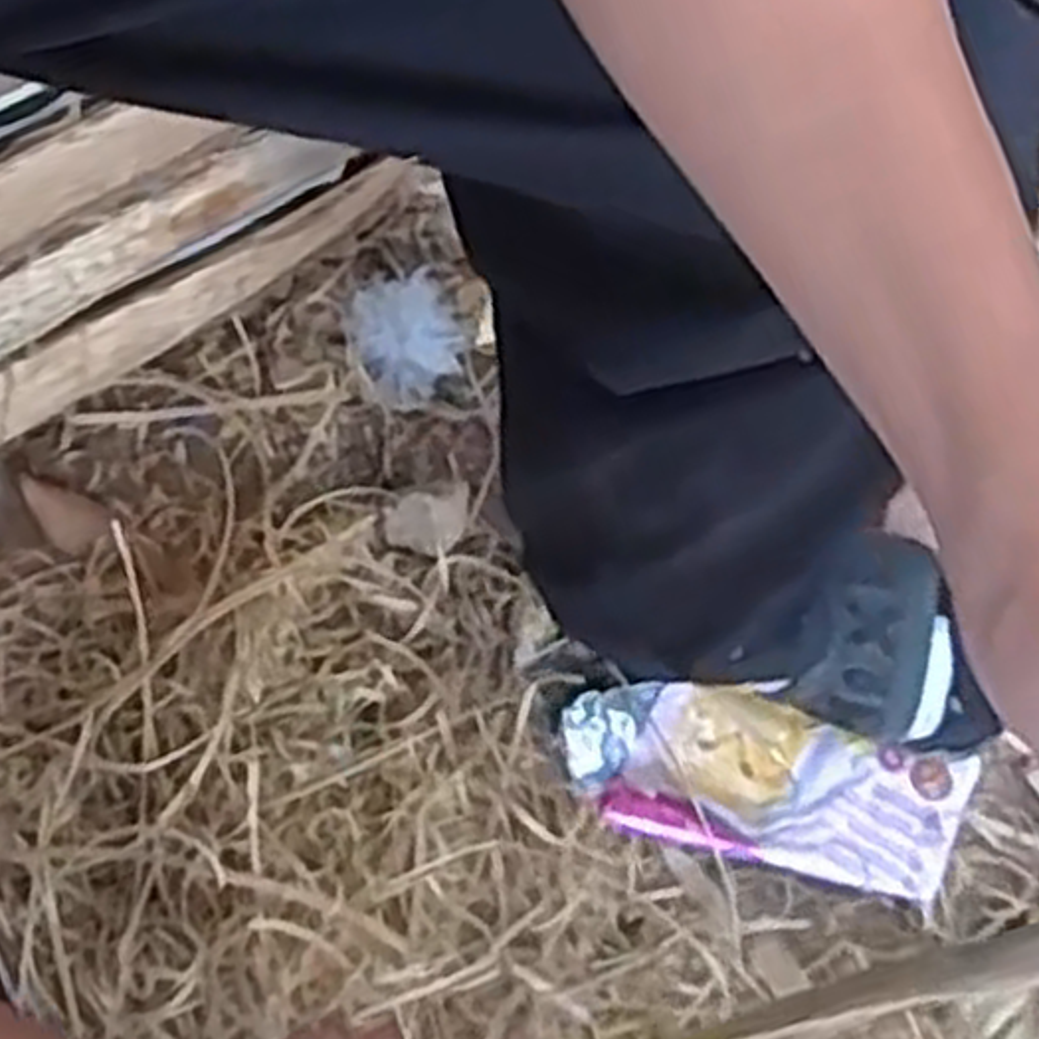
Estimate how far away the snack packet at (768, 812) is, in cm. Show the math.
Edges: (557, 726), (958, 837)
True span ≈ 22.0 cm
Apparent span = √((958 − 557)² + (837 − 726)²) = 416 px
Focal length ≈ 1480 px
Depth = focal length × true span ÷ apparent span = 1480 × 22.0 ÷ 416 = 78.3 cm
